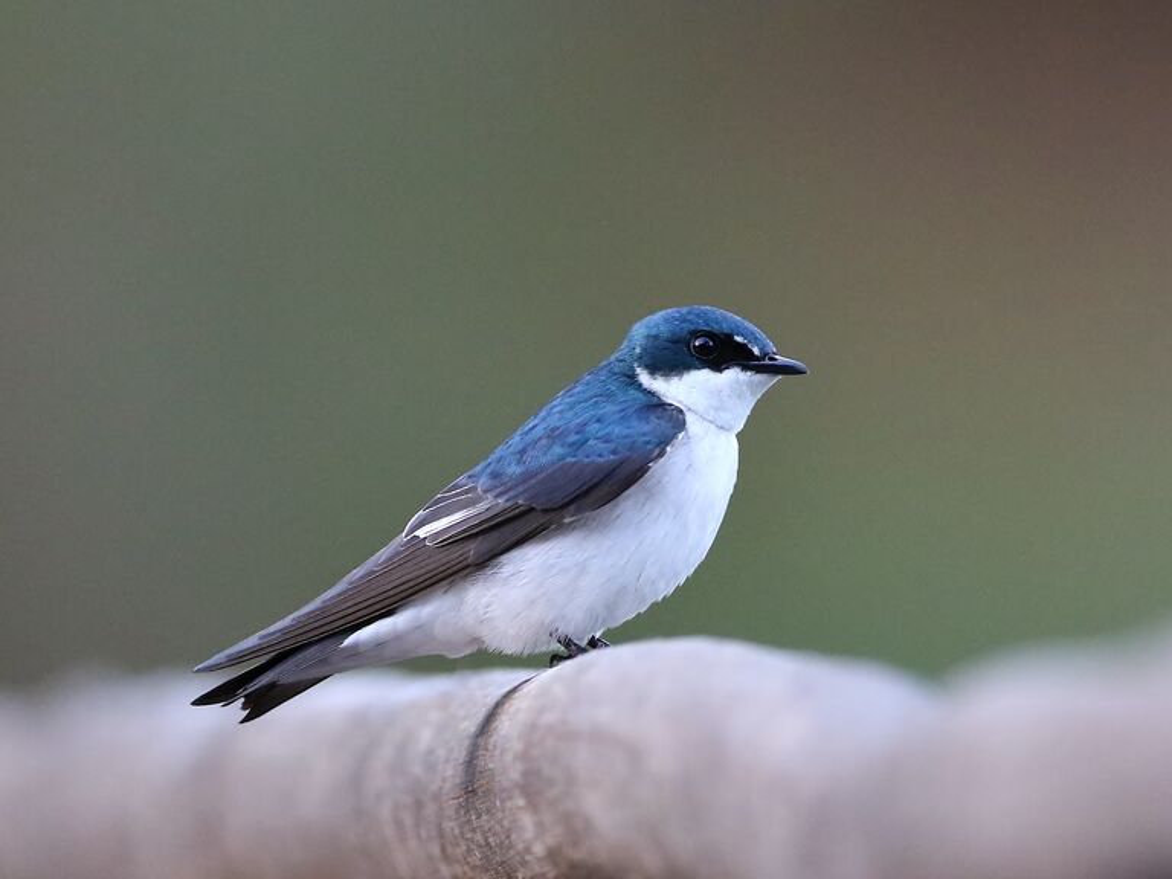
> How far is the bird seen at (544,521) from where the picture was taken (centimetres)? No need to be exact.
Maybe 50 cm.
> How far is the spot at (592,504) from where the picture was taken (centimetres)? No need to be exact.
Maybe 50 cm.
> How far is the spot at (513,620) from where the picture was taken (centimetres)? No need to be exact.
Maybe 49 cm.
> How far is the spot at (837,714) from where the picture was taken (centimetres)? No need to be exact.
Maybe 33 cm.
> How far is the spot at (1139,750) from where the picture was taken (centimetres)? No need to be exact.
Maybe 30 cm.
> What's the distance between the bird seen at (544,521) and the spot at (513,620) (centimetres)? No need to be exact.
Approximately 2 cm.
